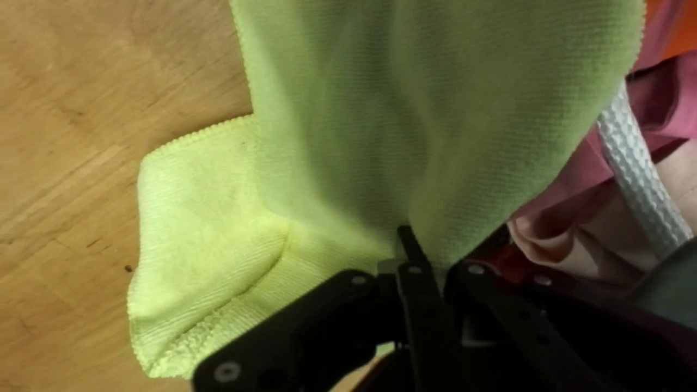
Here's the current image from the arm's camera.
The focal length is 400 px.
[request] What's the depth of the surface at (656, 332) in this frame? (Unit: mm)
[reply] It's 97 mm away.
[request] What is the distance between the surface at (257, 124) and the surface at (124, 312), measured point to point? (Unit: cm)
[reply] Close to 16 cm.
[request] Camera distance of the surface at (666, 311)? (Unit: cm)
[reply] I'd estimate 13 cm.
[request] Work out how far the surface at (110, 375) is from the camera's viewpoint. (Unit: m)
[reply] Approximately 0.28 m.
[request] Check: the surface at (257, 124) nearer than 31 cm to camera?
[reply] Yep
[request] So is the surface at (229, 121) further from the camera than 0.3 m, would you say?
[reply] Nope
